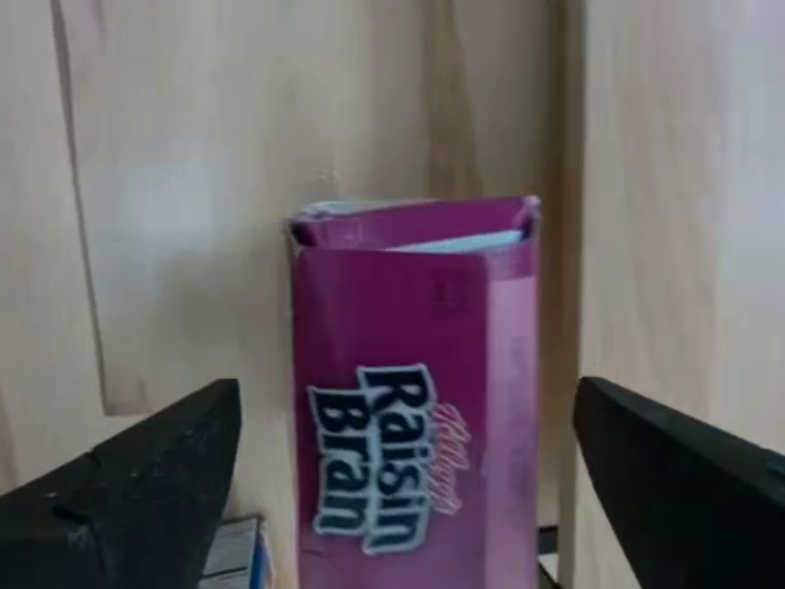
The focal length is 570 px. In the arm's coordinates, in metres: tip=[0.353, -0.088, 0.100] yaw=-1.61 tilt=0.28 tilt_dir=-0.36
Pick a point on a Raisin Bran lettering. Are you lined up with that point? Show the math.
Raisin Bran lettering: at (374, 421)
Where the gripper would land: (422, 409)
Offset right in the image ~ -0.012 m
Offset up in the image ~ 0.005 m (measured parallel to the ground, though from here the point appears below the landing spot)
Image right, in the arm's axes = (cos(yaw), sin(yaw)) = (cos(-1.61), sin(-1.61)) = (-0.039, -0.999)
Image up, in the arm's axes = (-sin(yaw), cos(yaw)) = (0.999, -0.039)
Move = offset right * image right + offset up * image up = -0.012 * (-0.039, -0.999) + 0.005 * (0.999, -0.039) = (0.005, 0.012) m
New position = tip + move = (0.353, -0.088) + (0.005, 0.012) = (0.358, -0.076) m
Distance to move = sqrt(0.005**2 + 0.012**2) = 0.013 m
Lined up (within 0.02 m)? 0.013 < 0.02, so yes
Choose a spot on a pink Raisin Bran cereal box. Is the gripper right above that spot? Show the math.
Pink Raisin Bran cereal box: at (416, 323)
Where the gripper would land: (422, 409)
Offset right in the image ~ -0.006 m
Offset up in the image ~ 0.019 m
Image right, in the arm's axes = (cos(yaw), sin(yaw)) = (cos(-1.61), sin(-1.61)) = (-0.039, -0.999)
Image up, in the arm's axes = (-sin(yaw), cos(yaw)) = (0.999, -0.039)
Move = offset right * image right + offset up * image up = -0.006 * (-0.039, -0.999) + 0.019 * (0.999, -0.039) = (0.019, 0.005) m
New position = tip + move = (0.353, -0.088) + (0.019, 0.005) = (0.372, -0.083) m
Distance to move = sqrt(0.019**2 + 0.005**2) = 0.01965 m
Lined up (within 0.02 m)? 0.01965 < 0.02, so yes
